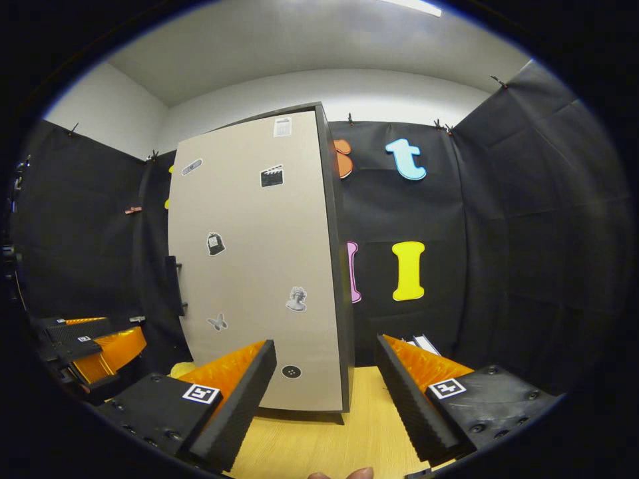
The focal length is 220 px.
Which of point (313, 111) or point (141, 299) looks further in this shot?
point (141, 299)

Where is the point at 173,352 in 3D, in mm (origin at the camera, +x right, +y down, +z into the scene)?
(-773, 674, 774)

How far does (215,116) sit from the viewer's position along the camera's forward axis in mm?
1065

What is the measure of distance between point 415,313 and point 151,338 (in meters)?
1.319

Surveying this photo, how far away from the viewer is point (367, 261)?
83.9cm

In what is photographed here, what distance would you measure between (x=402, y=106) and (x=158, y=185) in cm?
152.3

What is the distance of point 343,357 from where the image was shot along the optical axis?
29.9 cm

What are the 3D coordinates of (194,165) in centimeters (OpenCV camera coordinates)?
(-28.4, -19.2, 39.8)

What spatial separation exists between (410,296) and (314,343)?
2.094ft

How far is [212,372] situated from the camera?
3.27 inches

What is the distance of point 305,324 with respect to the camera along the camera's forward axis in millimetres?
313

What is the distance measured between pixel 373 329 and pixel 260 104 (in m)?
1.548

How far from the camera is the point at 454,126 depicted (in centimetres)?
87.9

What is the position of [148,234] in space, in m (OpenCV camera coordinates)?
(-0.915, -0.037, 0.868)

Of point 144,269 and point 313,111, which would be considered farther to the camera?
point 144,269

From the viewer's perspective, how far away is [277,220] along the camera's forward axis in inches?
13.23

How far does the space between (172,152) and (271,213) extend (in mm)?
1187

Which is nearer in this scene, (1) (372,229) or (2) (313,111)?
(2) (313,111)

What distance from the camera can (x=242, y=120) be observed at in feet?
1.268

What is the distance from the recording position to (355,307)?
0.830m

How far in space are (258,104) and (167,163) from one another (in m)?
0.699
